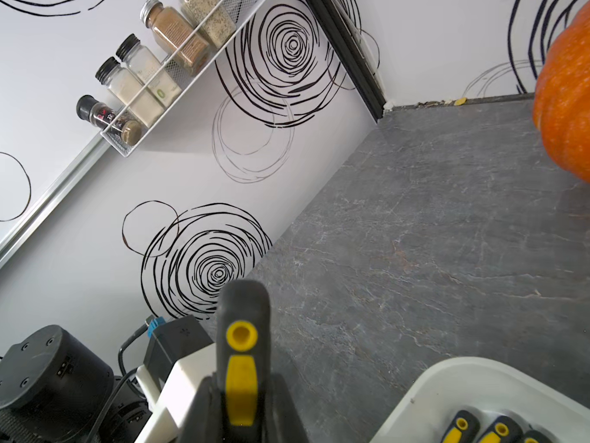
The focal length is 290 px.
1. What's the range from the camera to pixel (349, 32)? Reply in plain English.
Roughly 67.3 cm from the viewpoint.
2. depth of pixel (231, 138) relative to pixel (32, 51), how much more
Reply in plain English.
Close to 20.9 cm.
3. Roughly how far is pixel (450, 174) from pixel (186, 172) in the actual scene? Reply in plain English.
Somewhere around 47.1 cm.
4. Pixel (349, 32) from pixel (231, 138), distance? Reply in plain English.
The distance is about 33.7 cm.
5. please estimate depth for pixel (39, 308)
Reply in plain English.
The depth is 50.2 cm.
6. Distance from pixel (439, 160) to pixel (32, 51)? Reply in plain English.
It's about 69.2 cm.
7. Camera-to-pixel (439, 160) range? Reply in plain English.
Roughly 52.4 cm.
